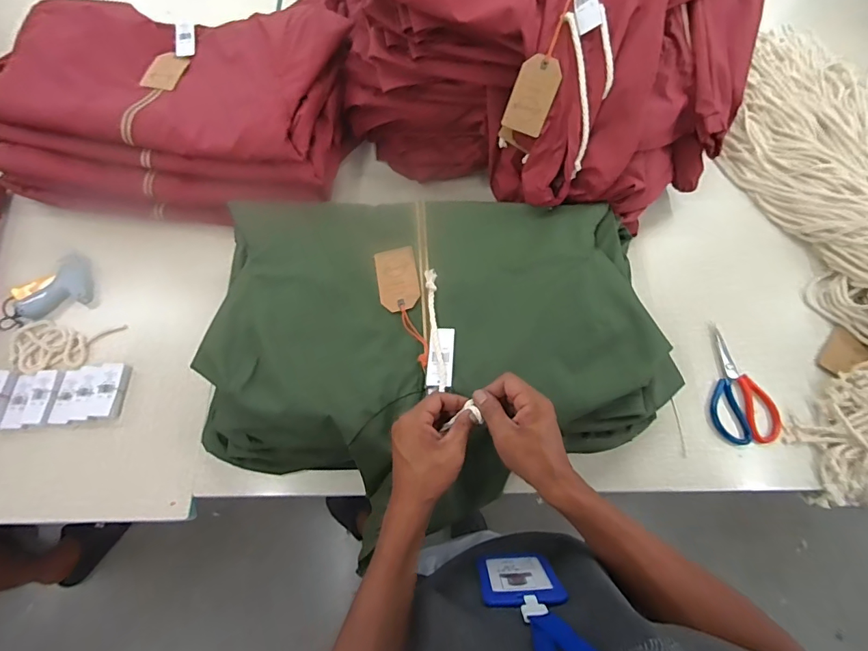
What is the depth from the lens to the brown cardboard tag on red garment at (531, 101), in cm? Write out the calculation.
Edge pixels: (548, 55), (518, 133)
Physical span parallel to the image plane ≈ 12.0 cm
Apparent span = sqrt((548 - 518)^2 + (133 - 55)^2) = 84 px
Focal length ≈ 440 px
Distance = focal length * physical span / apparent span = 440 * 12.0 / 84 = 62.9 cm
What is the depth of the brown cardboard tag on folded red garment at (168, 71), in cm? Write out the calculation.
Edge pixels: (174, 53), (151, 89)
Physical span parallel to the image plane ≈ 7.6 cm
Apparent span = sqrt((174 - 151)^2 + (89 - 53)^2) = 43 px
Distance = focal length * physical span / apparent span = 440 * 7.6 / 43 = 77.8 cm
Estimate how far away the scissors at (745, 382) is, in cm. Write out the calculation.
Edge pixels: (712, 324), (770, 443)
Physical span parallel to the image plane ≈ 21.5 cm
Apparent span = sqrt((770 - 712)^2 + (443 - 324)^2) = 132 px
Distance = focal length * physical span / apparent span = 440 * 21.5 / 132 = 71.7 cm
